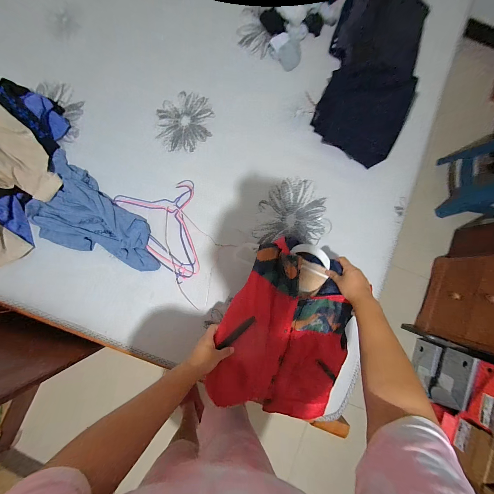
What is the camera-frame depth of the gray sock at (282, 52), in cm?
85.0
